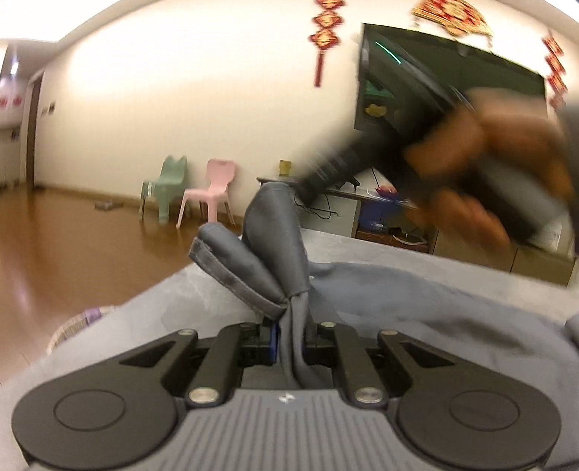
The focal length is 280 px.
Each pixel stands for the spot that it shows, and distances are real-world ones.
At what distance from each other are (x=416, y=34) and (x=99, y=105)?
3.064 meters

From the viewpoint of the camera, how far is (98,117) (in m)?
2.355

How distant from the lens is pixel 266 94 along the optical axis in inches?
74.43

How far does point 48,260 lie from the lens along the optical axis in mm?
1211

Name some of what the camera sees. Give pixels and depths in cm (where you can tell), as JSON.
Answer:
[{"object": "woven basket", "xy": [76, 324], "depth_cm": 44.4}, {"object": "pink chair", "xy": [211, 191], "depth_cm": 204.0}, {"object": "grey table", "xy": [338, 243]}, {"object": "green chair", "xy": [166, 186], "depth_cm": 202.6}, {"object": "blue-grey garment", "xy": [389, 294]}]

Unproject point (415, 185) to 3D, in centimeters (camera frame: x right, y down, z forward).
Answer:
(7.3, -3.0, 15.0)

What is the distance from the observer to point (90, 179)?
2605mm

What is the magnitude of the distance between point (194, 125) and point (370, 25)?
1.574 m

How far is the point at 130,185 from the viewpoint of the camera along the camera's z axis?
2.442 metres

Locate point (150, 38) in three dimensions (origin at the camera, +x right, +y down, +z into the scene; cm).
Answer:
(-133.0, -193.6, 196.0)

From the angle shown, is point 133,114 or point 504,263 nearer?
point 504,263

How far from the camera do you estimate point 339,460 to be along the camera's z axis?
0.041m

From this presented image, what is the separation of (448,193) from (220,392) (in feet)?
0.500

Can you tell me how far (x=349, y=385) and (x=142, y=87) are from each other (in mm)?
2888

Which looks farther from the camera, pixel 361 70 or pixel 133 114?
pixel 133 114

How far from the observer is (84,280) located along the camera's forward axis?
112.4cm

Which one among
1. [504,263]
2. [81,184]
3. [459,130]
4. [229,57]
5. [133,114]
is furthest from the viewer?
[81,184]

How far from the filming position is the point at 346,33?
5.267 ft
